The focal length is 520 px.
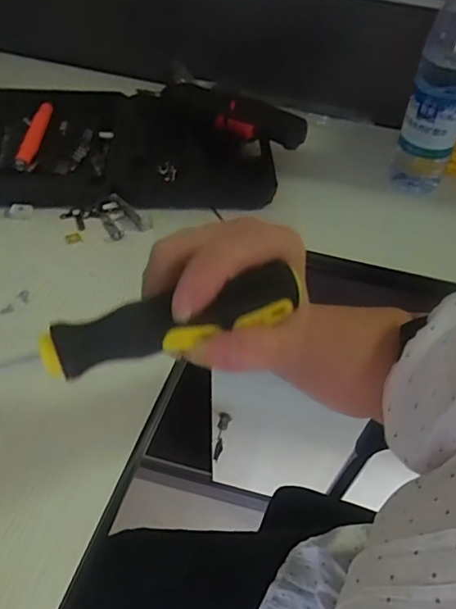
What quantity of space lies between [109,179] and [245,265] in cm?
39.4

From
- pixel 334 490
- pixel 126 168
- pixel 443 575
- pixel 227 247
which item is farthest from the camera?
pixel 334 490

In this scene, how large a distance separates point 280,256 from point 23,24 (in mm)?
783

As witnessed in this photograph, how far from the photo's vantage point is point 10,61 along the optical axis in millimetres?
781

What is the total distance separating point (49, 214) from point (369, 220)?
1.198 feet

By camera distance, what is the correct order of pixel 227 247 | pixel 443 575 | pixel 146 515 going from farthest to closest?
1. pixel 146 515
2. pixel 443 575
3. pixel 227 247

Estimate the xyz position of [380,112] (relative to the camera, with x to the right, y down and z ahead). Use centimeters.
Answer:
(20.3, -25.2, 69.1)

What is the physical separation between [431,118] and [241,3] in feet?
0.911

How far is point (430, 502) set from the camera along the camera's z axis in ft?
0.916

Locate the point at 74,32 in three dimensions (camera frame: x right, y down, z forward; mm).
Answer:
(-217, -388, 790)

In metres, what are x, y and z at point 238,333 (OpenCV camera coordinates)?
(0.005, 0.012, 0.205)

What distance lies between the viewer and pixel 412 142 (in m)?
0.557

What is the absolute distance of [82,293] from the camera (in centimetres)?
47.6

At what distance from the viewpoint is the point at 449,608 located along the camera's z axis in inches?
9.06

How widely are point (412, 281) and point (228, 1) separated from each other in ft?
1.352

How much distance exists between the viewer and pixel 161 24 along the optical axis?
0.709 meters

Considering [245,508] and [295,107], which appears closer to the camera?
[295,107]

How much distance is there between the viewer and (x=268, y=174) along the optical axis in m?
0.558

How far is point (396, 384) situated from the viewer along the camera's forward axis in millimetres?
342

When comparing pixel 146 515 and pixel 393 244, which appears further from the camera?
pixel 146 515

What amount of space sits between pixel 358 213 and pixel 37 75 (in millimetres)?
490

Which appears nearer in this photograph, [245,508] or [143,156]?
[143,156]

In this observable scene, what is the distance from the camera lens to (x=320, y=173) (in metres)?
0.611
